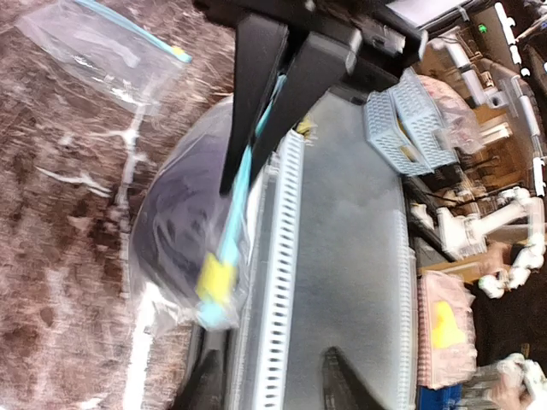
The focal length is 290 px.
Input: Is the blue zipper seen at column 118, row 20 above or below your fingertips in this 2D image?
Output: The blue zipper seen at column 118, row 20 appears above the fingertips in the 2D image.
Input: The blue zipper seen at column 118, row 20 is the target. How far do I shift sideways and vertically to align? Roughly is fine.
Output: Roughly 8 inches to the left and 7 inches up.
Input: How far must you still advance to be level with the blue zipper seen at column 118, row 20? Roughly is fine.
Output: Something like 12 inches.
